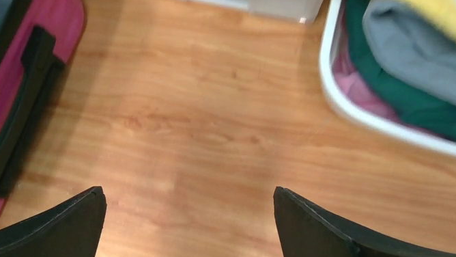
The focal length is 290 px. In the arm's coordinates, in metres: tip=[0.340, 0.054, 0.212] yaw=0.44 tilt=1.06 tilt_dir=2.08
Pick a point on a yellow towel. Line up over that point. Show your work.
Yellow towel: at (452, 13)
Where the gripper would land: (207, 203)
Offset right in the image ≈ 0.209 m
Offset up in the image ≈ 0.147 m
Image right, in the arm's axes = (cos(yaw), sin(yaw)) = (cos(0.44), sin(0.44)) = (0.905, 0.426)
Image up, in the arm's axes = (-sin(yaw), cos(yaw)) = (-0.426, 0.905)
Move = offset right · image right + offset up · image up = 0.209 · (0.905, 0.426) + 0.147 · (-0.426, 0.905) = (0.127, 0.222) m
New position = tip + move = (0.340, 0.054) + (0.127, 0.222) = (0.467, 0.276) m
Length of the move = √(0.127² + 0.222²) = 0.256 m
Lined up already (within 0.02 m)? 0.256 ≥ 0.02, so no
